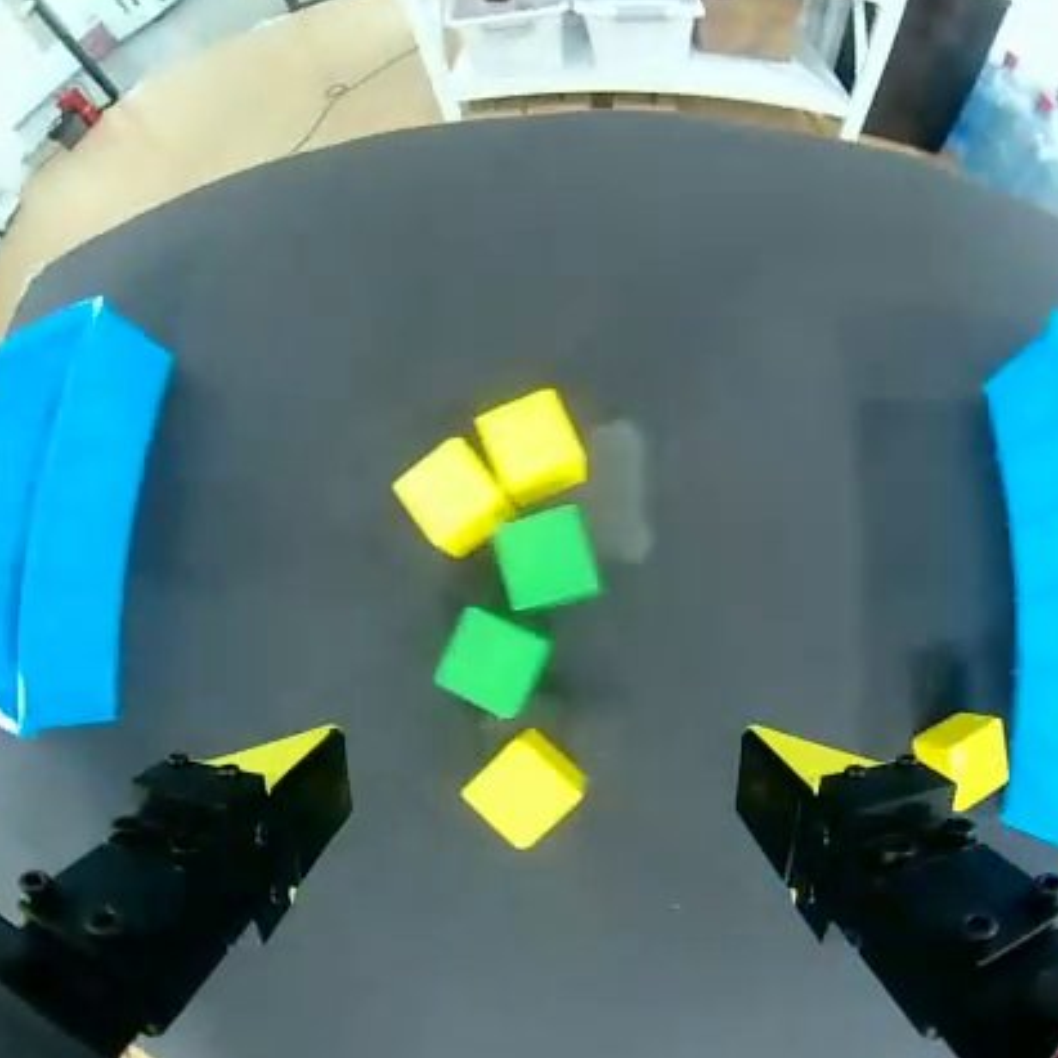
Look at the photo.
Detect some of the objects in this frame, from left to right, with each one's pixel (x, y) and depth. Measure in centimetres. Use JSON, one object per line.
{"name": "yellow cube", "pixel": [449, 492], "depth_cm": 18.7}
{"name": "green cube", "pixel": [487, 660], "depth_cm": 17.3}
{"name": "yellow cube", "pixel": [529, 786], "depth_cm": 16.3}
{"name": "yellow cube", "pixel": [531, 444], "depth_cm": 18.7}
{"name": "green cube", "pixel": [547, 559], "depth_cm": 18.0}
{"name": "yellow cube", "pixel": [969, 750], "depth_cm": 15.2}

